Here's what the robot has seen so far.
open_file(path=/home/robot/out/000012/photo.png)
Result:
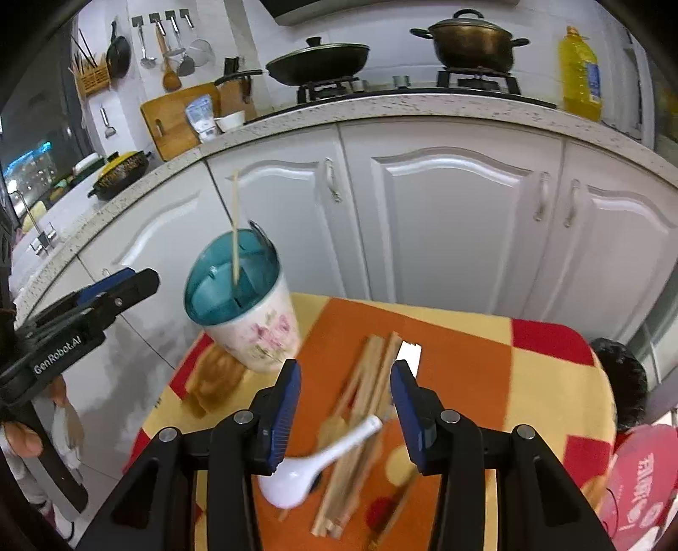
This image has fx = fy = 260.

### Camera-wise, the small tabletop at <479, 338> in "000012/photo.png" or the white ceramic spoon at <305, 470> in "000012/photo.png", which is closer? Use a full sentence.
Between the small tabletop at <479, 338> in "000012/photo.png" and the white ceramic spoon at <305, 470> in "000012/photo.png", the one more in the foreground is the white ceramic spoon.

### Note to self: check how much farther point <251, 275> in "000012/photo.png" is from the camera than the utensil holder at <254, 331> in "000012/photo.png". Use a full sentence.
The front-to-back separation from the utensil holder at <254, 331> in "000012/photo.png" back to point <251, 275> in "000012/photo.png" is 62 mm.

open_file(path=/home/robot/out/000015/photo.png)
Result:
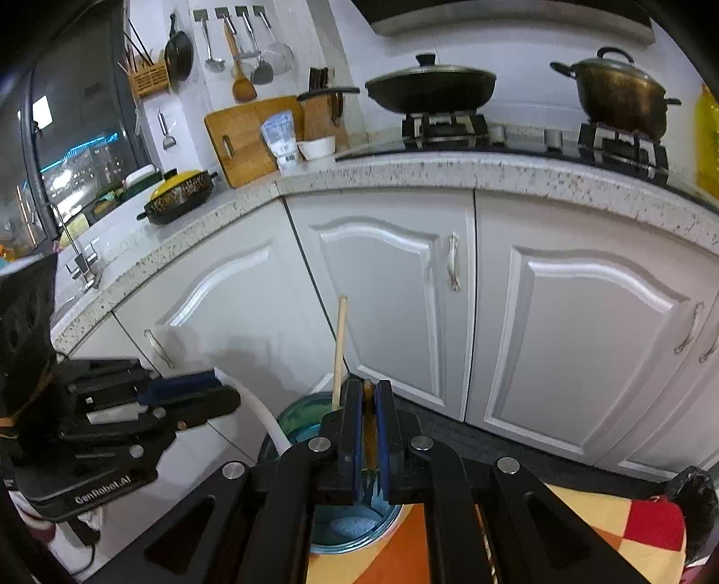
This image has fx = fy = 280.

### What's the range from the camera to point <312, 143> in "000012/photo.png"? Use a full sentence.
The distance from the camera to point <312, 143> in "000012/photo.png" comes out to 493 mm.

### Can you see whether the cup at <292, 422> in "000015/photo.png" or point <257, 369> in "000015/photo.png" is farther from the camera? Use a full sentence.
Seen from the camera, of the cup at <292, 422> in "000015/photo.png" and point <257, 369> in "000015/photo.png" the further one is point <257, 369> in "000015/photo.png".

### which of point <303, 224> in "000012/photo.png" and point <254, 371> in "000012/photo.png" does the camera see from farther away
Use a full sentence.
Of the two, point <303, 224> in "000012/photo.png" and point <254, 371> in "000012/photo.png", the farther is point <303, 224> in "000012/photo.png".

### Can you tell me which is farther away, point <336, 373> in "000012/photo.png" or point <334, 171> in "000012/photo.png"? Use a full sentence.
Checking point <336, 373> in "000012/photo.png" against point <334, 171> in "000012/photo.png", the farther from the camera turns out to be point <334, 171> in "000012/photo.png".

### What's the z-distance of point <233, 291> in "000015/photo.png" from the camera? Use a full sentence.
Along the camera's viewing axis, point <233, 291> in "000015/photo.png" is 579 mm out.

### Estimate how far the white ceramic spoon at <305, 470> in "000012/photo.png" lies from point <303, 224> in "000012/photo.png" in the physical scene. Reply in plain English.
Straight-line distance, point <303, 224> in "000012/photo.png" to the white ceramic spoon at <305, 470> in "000012/photo.png": 609 mm.

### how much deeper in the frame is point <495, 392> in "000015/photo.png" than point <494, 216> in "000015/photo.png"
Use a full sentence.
The extra depth of point <495, 392> in "000015/photo.png" over point <494, 216> in "000015/photo.png" is 240 mm.

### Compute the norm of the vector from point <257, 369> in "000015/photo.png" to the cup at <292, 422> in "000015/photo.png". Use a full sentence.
As the crow flies, point <257, 369> in "000015/photo.png" to the cup at <292, 422> in "000015/photo.png" is 526 mm.

